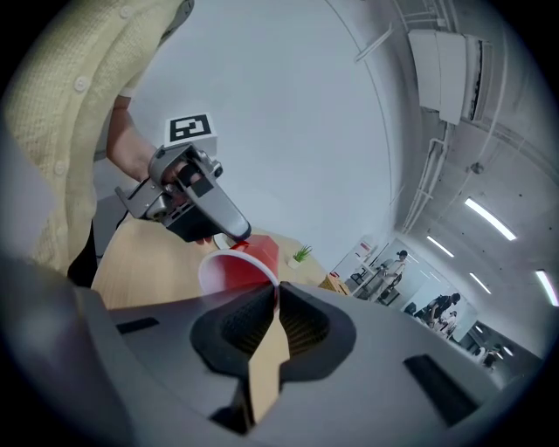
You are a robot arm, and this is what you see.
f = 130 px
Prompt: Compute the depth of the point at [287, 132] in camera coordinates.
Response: Approximately 23 inches.

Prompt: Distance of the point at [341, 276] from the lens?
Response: The camera is 90 inches from the point at [341, 276].

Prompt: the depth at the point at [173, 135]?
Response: I'd say 5 inches.

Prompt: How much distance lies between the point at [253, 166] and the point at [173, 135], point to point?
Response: It's about 20 inches.

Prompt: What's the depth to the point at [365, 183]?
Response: 50 inches from the camera.

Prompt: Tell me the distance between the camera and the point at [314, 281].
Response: The depth is 24 inches.

